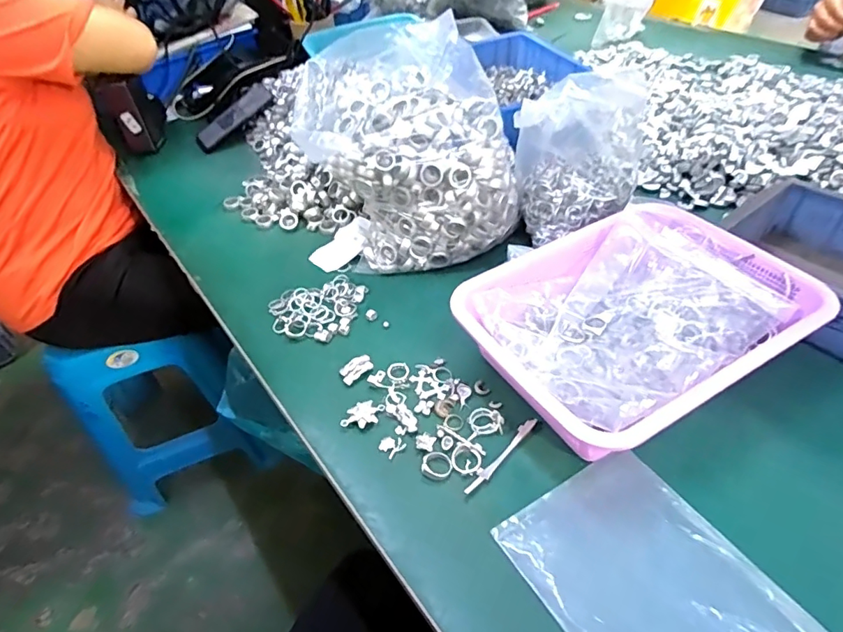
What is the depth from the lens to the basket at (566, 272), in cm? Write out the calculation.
Edges: (555, 434), (804, 271)
Real size parallel to the image plane ≈ 29.4 cm
Size in pixels = sqrt((804 - 555)^2 + (434 - 271)^2) = 298 px
Focal length ≈ 510 px
Distance = focal length * real size / size in pixels = 510 * 29.4 / 298 = 50.3 cm
